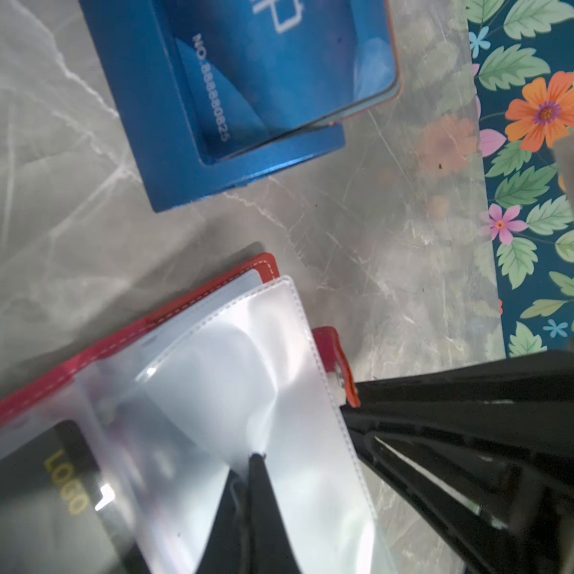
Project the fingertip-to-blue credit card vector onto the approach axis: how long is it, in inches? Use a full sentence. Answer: Along where the gripper points, the separation between its tips and the blue credit card is 1.5 inches.
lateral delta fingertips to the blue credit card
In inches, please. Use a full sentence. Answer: The side offset from the fingertips to the blue credit card works out to 0.3 inches right.
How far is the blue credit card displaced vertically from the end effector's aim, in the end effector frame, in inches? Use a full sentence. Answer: According to the wrist camera, the blue credit card sits relative to the claw's center line at 3.9 inches up.
